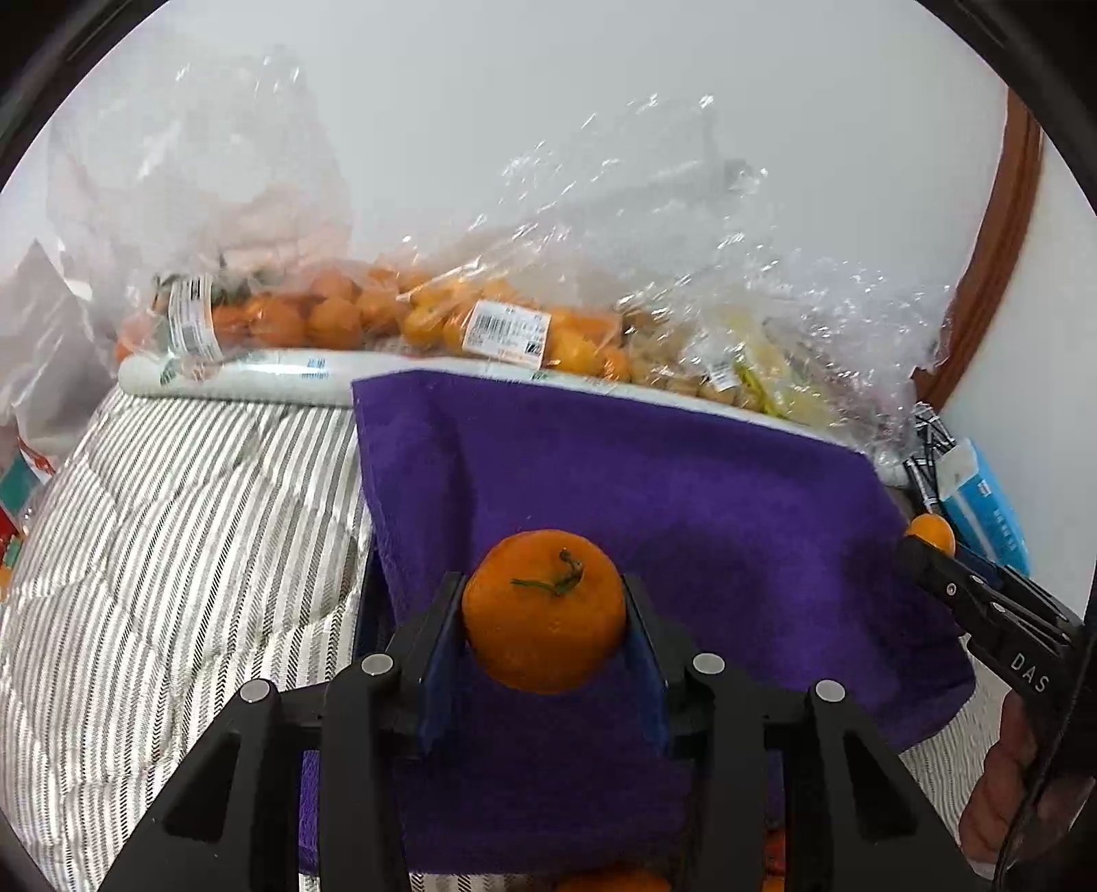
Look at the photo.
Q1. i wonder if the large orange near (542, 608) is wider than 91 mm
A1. no

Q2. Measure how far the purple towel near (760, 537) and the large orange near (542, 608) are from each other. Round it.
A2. approx. 18 cm

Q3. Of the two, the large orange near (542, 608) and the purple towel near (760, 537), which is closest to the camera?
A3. the large orange

